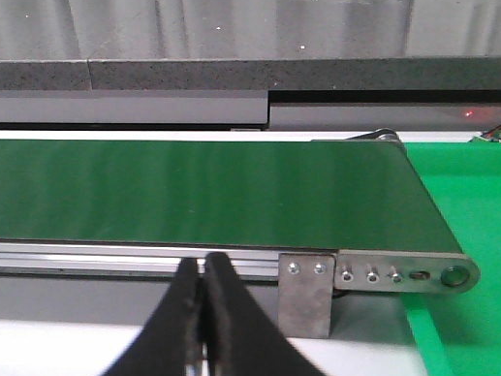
If this picture were rotated 180 degrees, would the green conveyor belt at pixel column 461, row 331 end up to the right or left of the metal bracket at pixel column 304, row 273?
left
The green conveyor belt at pixel column 461, row 331 would fall on which page of a book spread, right or left, if the image is printed as-is?
right
